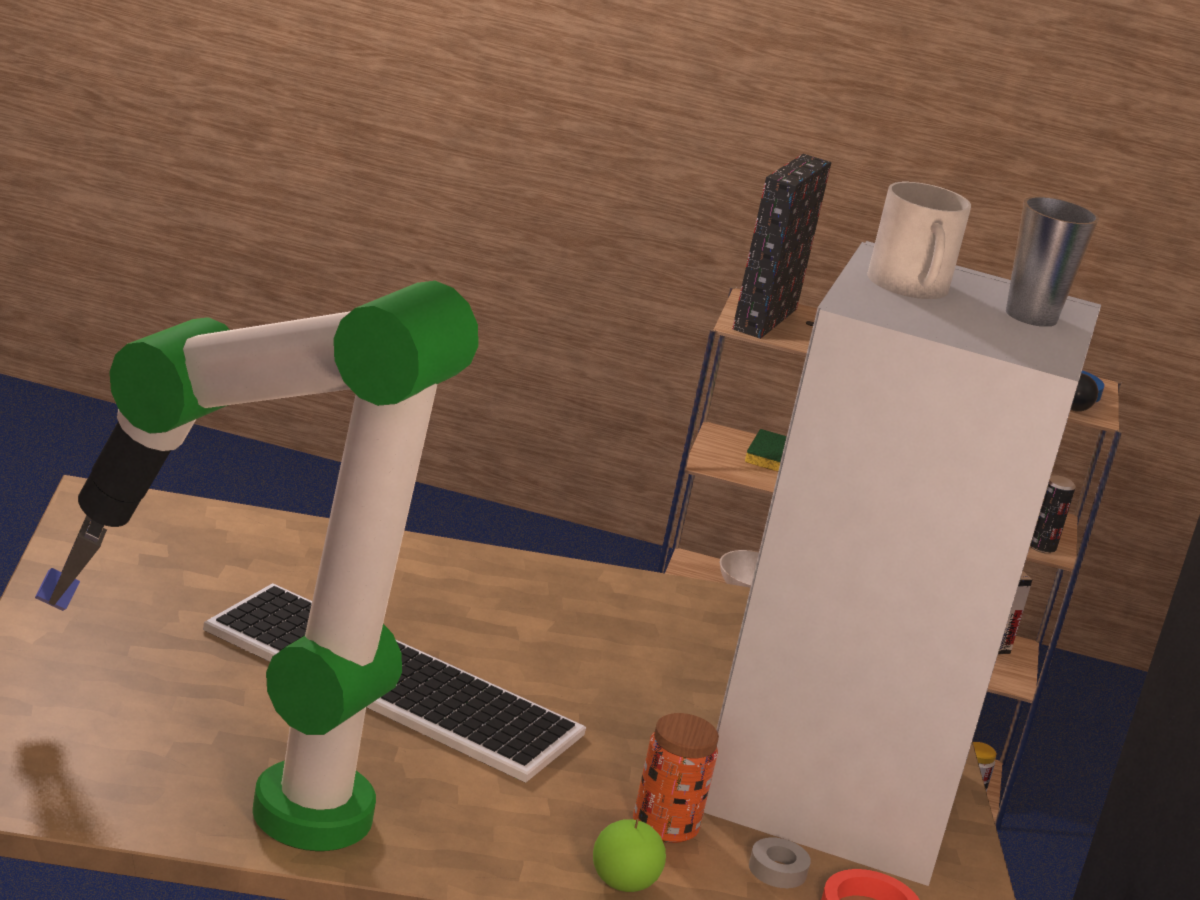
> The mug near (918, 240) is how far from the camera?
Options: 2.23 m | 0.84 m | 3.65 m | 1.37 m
2.23 m
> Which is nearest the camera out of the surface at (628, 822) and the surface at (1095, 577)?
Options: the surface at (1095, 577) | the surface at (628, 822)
the surface at (628, 822)
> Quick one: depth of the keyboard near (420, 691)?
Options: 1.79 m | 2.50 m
2.50 m
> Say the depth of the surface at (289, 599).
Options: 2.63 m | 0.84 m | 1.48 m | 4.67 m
2.63 m
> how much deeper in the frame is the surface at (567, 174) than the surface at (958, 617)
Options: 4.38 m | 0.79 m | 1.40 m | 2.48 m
2.48 m
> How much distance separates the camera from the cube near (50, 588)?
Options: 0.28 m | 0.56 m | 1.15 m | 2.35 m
2.35 m
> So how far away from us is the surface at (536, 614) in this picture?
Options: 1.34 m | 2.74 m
2.74 m
